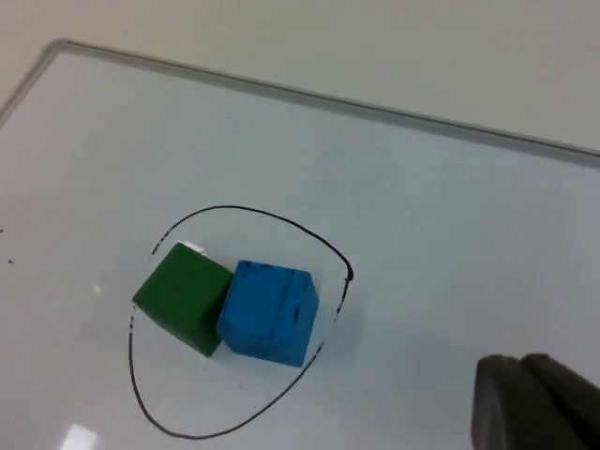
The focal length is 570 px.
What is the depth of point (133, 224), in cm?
45.6
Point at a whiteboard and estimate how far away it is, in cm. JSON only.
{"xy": [465, 229], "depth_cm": 41.2}
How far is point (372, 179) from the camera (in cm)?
44.3
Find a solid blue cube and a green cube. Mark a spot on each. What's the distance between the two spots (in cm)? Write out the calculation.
Solid blue cube: at (272, 302), depth ~ 35.1 cm
Green cube: at (182, 295), depth ~ 36.3 cm
Difference in the image plane ~ 5.8 cm
Depth difference = 36.3 - 35.1 = 1.2 cm
Distance = sqrt(difference in the image plane**2 + depth difference**2) = sqrt(5.8**2 + 1.2**2) = 5.9 cm
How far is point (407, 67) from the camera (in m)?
0.491
